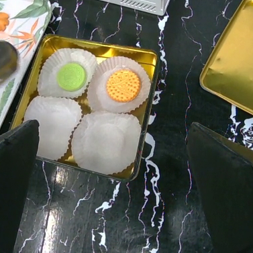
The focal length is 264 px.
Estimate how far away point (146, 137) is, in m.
0.362
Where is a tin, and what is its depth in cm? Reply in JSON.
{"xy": [147, 57], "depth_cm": 36.3}
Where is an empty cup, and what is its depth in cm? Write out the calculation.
Position in the image: (51, 121)
Endpoints: (24, 114), (71, 134)
Size in pixels = sqrt((71 - 24)**2 + (134 - 114)**2) = 51 px
True size ~ 7.1 cm
Distance = focal length * true size / size in pixels = 264 * 7.1 / 51 = 36.8 cm
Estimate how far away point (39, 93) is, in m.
0.387
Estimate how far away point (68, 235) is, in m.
0.338
